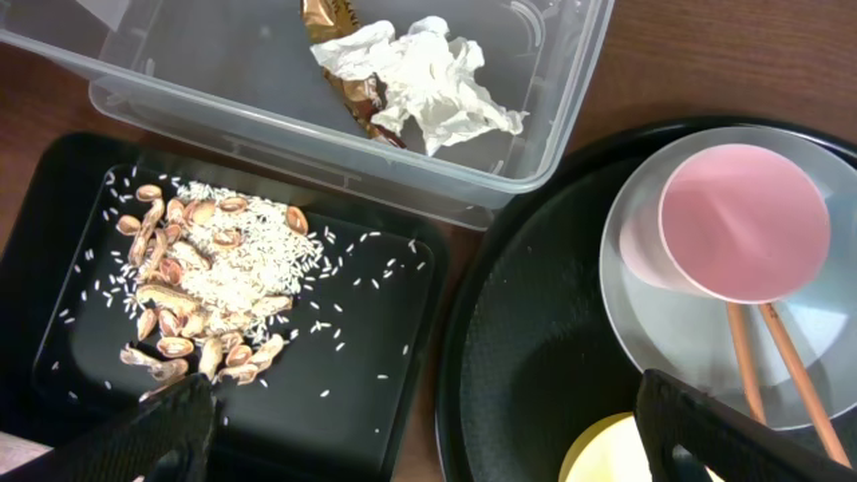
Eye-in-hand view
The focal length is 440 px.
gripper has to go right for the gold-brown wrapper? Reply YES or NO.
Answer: NO.
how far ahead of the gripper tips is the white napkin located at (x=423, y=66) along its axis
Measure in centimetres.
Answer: 21.9
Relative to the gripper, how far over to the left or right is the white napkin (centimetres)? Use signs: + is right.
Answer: -0.3
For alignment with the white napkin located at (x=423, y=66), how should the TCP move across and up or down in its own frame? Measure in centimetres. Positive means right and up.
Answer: -0.3, 5.2
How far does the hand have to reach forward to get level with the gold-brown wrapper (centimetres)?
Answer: 22.8
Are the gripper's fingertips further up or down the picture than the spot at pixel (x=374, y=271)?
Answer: Down.
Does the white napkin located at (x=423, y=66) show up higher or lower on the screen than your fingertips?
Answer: Higher.
